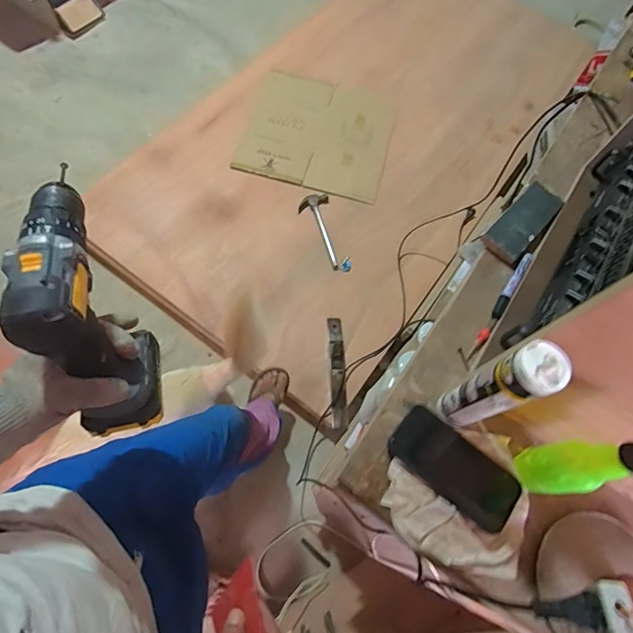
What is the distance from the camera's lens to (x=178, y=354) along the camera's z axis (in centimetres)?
140.0

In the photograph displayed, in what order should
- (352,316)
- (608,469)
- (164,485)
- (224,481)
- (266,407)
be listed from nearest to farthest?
(608,469) → (164,485) → (224,481) → (266,407) → (352,316)

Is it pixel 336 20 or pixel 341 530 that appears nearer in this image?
pixel 341 530

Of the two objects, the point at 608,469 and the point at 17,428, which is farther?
the point at 608,469

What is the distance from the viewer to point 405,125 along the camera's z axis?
172.2 cm

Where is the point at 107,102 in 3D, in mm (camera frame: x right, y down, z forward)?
(-910, -932, 1855)

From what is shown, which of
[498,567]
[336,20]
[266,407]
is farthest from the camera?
[336,20]

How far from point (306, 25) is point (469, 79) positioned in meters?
0.752

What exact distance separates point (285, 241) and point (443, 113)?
898 mm

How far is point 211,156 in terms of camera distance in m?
1.600

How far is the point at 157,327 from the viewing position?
1.422 metres

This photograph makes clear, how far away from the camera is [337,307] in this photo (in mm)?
1412

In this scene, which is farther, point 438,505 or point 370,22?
point 370,22

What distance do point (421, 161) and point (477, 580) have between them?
150.5cm

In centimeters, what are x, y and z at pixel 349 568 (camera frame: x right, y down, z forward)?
(9.1, 69.5, 117.3)

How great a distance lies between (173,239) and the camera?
1.499 metres

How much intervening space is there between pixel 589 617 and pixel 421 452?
12.70 inches

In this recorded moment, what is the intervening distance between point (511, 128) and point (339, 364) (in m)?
1.269

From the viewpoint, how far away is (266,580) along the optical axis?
1.159 meters

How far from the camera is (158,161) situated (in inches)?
62.61

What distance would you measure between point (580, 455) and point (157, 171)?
5.163ft

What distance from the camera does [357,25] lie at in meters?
1.910

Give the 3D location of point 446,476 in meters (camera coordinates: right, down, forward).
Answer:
(0.217, 0.269, 0.713)
